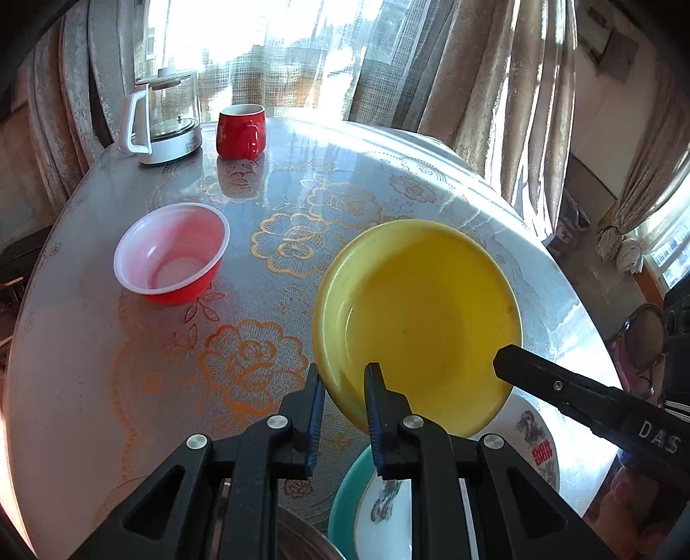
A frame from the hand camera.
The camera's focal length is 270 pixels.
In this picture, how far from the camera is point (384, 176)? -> 438 mm
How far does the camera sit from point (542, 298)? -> 357 mm
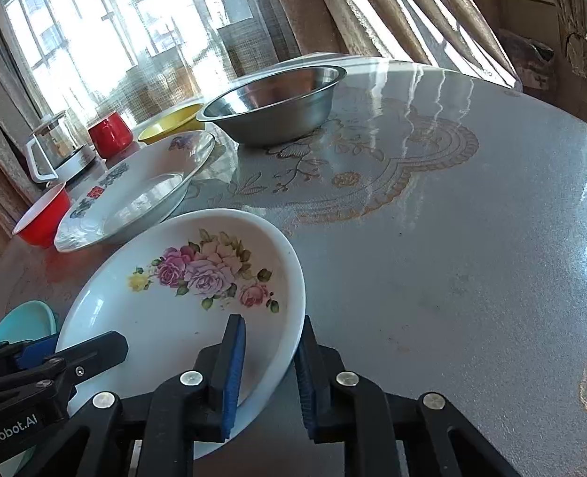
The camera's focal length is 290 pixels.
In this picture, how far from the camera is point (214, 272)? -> 163 mm
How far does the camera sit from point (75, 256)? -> 250 mm
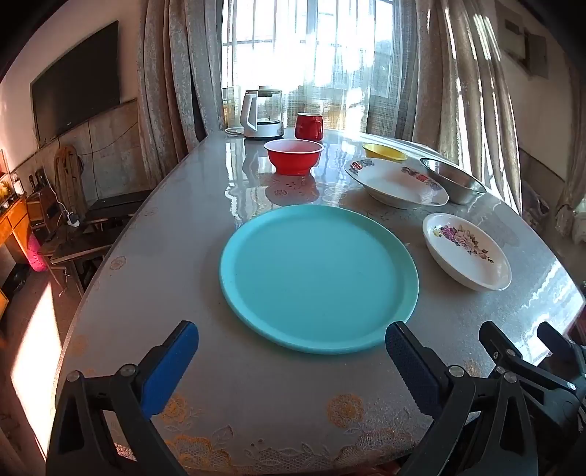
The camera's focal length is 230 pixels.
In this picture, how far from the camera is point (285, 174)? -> 396 mm
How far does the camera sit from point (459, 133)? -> 733 mm
